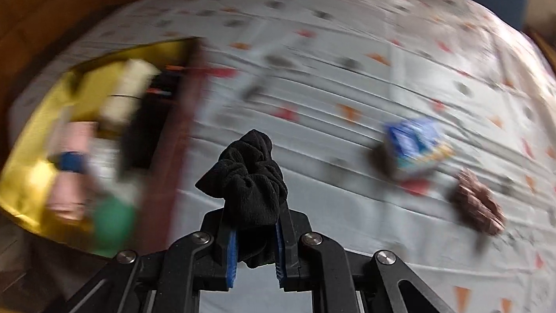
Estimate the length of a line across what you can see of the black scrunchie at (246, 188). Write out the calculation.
Actual span ≈ 3.0 cm
Edges: (222, 219), (285, 183)
Apparent span = √((285 - 222)² + (219 - 183)²) = 73 px
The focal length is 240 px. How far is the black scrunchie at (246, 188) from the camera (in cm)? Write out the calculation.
Distance = focal length · actual span / apparent span = 240 · 3.0 / 73 = 9.9 cm
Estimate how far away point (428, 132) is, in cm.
19.9
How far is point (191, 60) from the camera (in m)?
0.26
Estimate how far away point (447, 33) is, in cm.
35.4
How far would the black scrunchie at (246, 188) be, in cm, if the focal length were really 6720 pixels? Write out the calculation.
Distance = focal length · actual span / apparent span = 6720 · 3.0 / 73 = 276.2 cm
